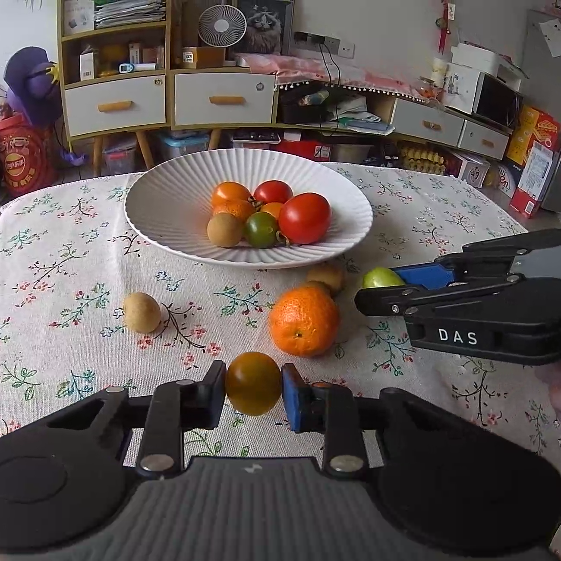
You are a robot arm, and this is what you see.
Which object, the orange-green tomato near (253, 376) or the floral cloth near (30, 334), has more distance to the camera? Answer: the floral cloth
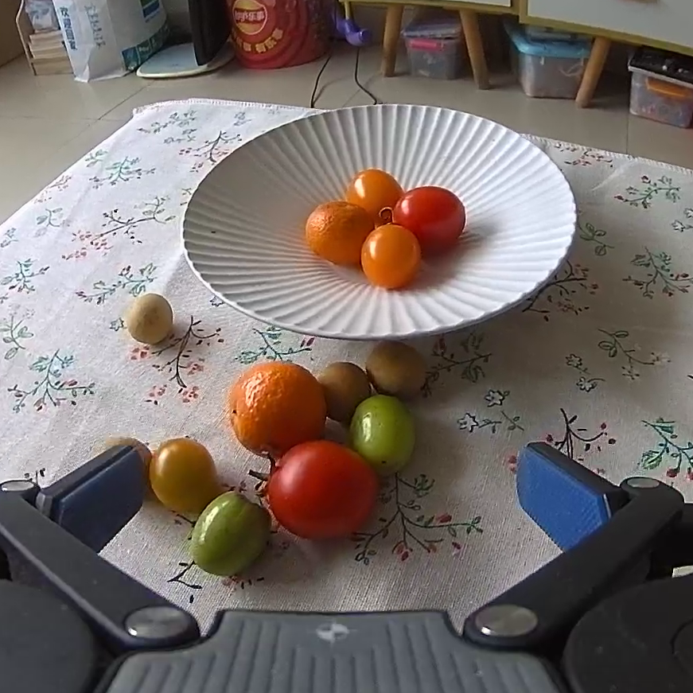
Which object, the red tomato near (324, 491) or the orange tomato near (390, 254), has more distance to the camera? Answer: the orange tomato
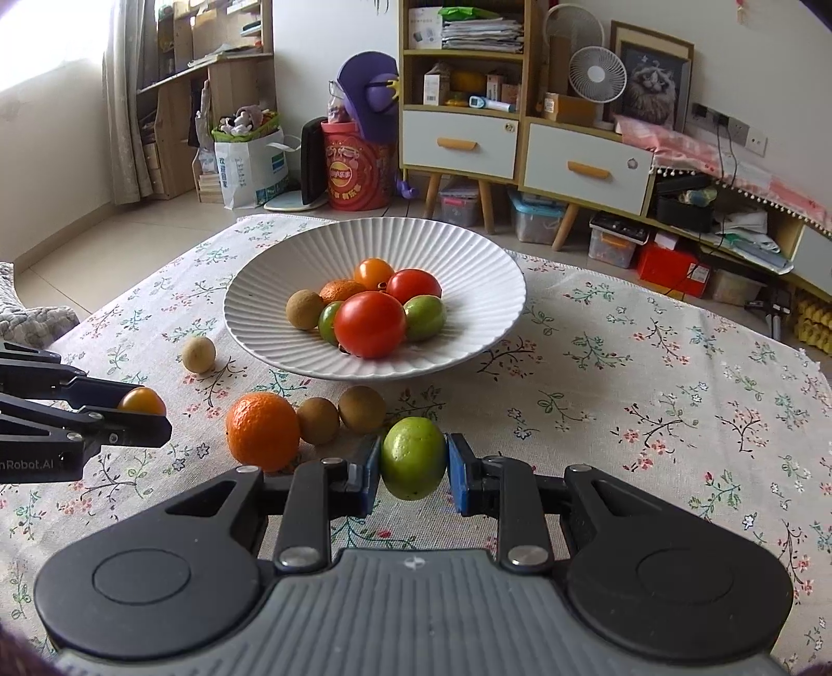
Which object, the white ribbed plate or the big red tomato near (371, 322), has more distance to the camera? Answer: the white ribbed plate
